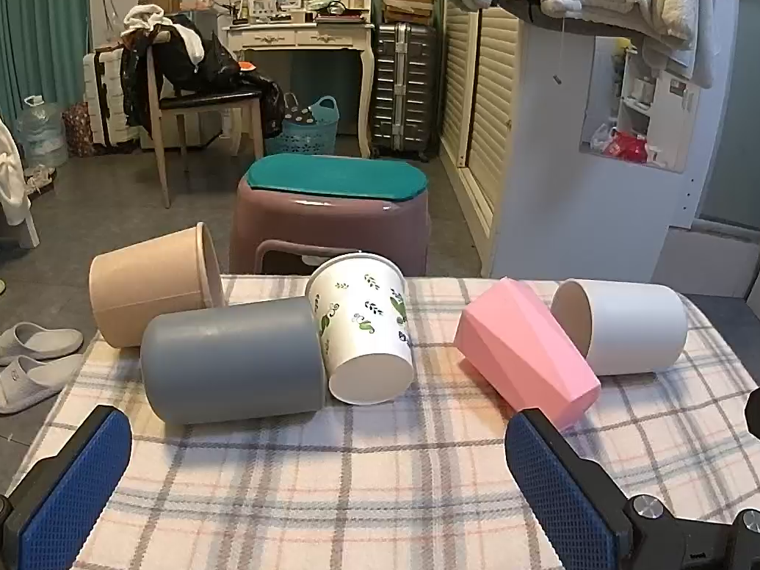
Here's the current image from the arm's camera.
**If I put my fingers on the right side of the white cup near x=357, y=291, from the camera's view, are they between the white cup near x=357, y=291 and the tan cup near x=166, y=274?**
no

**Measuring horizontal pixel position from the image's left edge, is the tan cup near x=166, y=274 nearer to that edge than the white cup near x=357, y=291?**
yes

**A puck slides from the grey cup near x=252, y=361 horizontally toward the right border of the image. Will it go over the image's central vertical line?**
yes

